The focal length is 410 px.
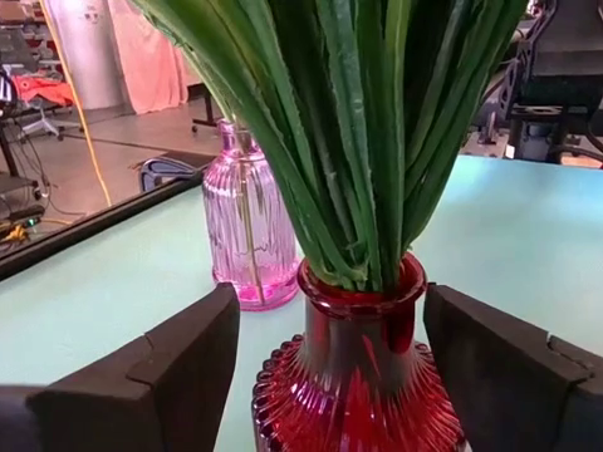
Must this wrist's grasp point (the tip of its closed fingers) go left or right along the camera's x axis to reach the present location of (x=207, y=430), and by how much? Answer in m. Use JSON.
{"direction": "left", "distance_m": 0.028}

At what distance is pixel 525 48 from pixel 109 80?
505.8cm

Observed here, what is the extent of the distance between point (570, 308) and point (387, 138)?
0.264m

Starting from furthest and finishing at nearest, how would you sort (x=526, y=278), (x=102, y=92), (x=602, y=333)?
(x=102, y=92) → (x=526, y=278) → (x=602, y=333)

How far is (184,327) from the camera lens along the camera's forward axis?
0.078 meters

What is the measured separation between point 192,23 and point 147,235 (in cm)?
35.1

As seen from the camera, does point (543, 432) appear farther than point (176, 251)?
No

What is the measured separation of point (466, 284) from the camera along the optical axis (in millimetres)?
297

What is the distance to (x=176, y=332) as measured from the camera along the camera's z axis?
2.96 inches

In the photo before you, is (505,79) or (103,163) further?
(103,163)

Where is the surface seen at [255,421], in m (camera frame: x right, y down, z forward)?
(-0.013, 0.054, 0.111)

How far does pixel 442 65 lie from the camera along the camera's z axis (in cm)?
7.0

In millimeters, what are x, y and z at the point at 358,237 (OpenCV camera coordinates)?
(12, 2, 82)

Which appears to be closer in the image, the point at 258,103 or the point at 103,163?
the point at 258,103

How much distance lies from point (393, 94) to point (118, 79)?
532.2 cm

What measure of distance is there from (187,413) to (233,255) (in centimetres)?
20.4

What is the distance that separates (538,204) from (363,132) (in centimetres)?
41.4

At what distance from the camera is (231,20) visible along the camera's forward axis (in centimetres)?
6.7

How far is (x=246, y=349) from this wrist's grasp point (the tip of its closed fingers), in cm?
15.2

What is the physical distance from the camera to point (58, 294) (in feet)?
1.003

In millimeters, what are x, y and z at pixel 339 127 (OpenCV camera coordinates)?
(7, -17, 71)

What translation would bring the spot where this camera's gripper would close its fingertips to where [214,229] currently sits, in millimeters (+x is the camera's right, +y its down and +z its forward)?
(-67, -18, 161)

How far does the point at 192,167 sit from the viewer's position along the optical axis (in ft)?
1.659

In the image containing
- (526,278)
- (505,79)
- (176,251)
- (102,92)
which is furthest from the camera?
(102,92)

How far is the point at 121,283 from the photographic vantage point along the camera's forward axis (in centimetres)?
31.8

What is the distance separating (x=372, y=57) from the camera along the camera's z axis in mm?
64

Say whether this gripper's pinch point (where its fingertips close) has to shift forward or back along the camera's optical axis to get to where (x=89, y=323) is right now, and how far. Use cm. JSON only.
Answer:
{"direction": "forward", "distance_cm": 16.4}
